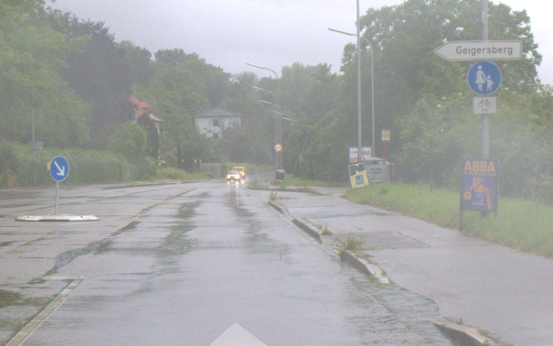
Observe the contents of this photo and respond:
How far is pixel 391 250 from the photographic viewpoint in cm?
2386

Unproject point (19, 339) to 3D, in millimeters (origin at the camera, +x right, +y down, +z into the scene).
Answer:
(-2094, 1346, 13091)

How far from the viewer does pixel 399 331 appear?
13.8 metres

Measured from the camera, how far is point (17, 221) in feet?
122

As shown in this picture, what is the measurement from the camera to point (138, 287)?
18.4 metres

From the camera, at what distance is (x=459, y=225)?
2947 centimetres

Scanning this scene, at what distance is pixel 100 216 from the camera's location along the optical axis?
125ft

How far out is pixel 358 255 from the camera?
24.0 meters

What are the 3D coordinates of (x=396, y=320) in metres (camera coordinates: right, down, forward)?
(1.11, 1.36, 15.00)

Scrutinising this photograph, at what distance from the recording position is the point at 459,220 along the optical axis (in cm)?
2997

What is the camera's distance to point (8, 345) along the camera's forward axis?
12.7 metres

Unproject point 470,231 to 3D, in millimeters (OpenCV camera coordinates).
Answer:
(3374, 1008, 28265)
